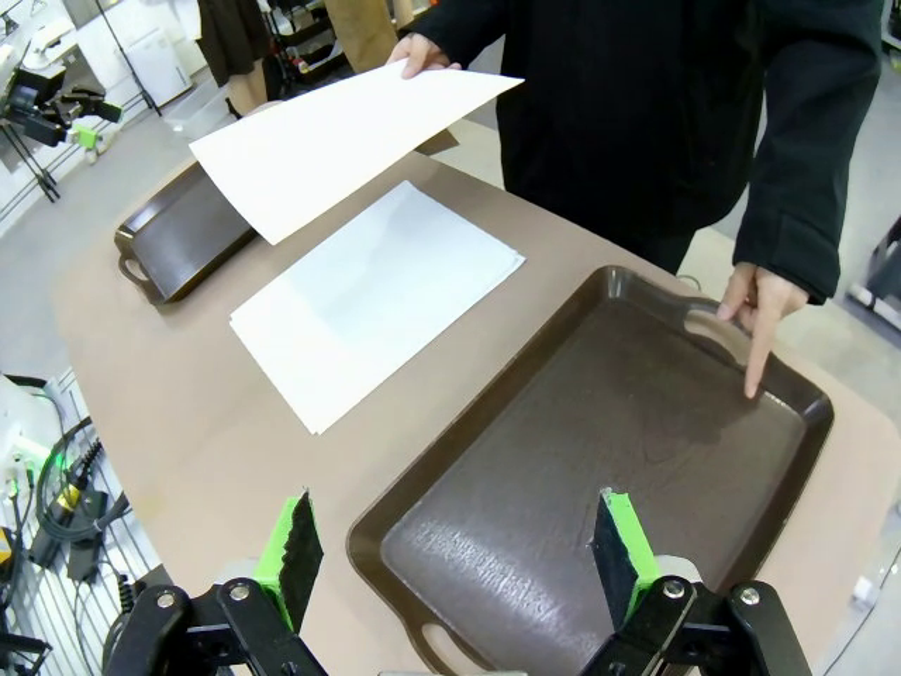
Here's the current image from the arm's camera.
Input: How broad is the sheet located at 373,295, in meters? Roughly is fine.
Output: Looks like 0.30 m.
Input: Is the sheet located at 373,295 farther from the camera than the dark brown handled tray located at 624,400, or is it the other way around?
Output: The farther one is the sheet.
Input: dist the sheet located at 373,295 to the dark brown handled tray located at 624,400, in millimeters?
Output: They're about 299 mm apart.
